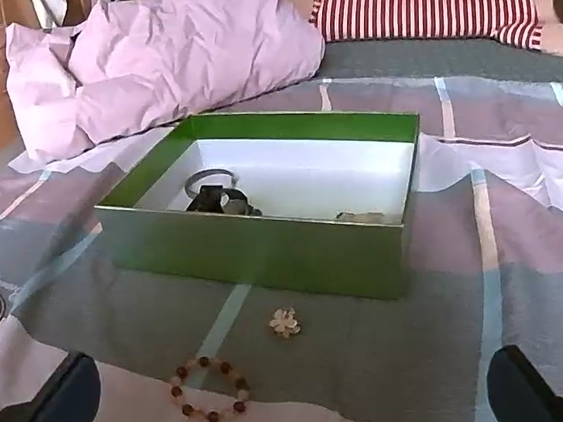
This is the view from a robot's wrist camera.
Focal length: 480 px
Toward the green box at (305, 163), the charm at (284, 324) must move in the image in this vertical direction: up.
the green box at (305, 163) is the destination; in depth from the camera, the charm goes farther
